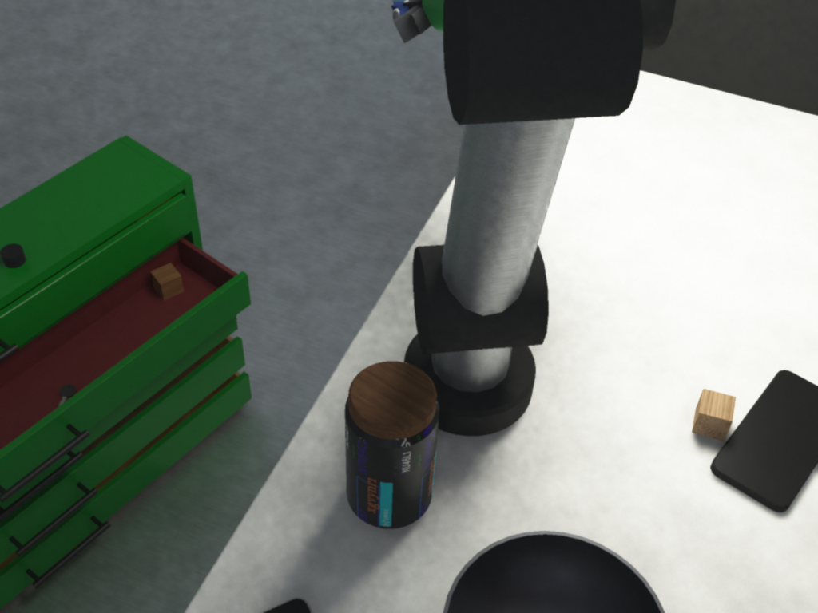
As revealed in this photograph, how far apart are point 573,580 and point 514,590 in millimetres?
46

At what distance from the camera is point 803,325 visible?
102.1 cm

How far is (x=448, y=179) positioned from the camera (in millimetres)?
2442

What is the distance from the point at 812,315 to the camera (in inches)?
40.55

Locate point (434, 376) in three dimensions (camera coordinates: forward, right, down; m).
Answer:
(0.916, 0.023, 0.062)

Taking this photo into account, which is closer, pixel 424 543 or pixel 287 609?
pixel 287 609

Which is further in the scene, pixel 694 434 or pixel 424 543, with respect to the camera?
pixel 694 434

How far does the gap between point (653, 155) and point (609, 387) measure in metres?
0.358

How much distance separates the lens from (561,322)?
1.013 m

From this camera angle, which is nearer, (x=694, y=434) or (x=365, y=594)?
(x=365, y=594)

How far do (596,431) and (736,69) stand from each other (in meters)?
0.572

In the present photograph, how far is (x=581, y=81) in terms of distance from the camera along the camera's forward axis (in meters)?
0.583

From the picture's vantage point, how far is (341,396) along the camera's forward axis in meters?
0.942

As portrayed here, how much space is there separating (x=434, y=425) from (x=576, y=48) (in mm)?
317

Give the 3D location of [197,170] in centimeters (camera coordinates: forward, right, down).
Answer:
(243.5, -49.6, -32.0)

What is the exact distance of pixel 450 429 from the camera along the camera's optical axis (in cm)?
90.9

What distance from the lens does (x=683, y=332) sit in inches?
39.73

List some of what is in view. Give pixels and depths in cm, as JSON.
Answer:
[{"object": "jar", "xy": [391, 444], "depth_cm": 76.1}]
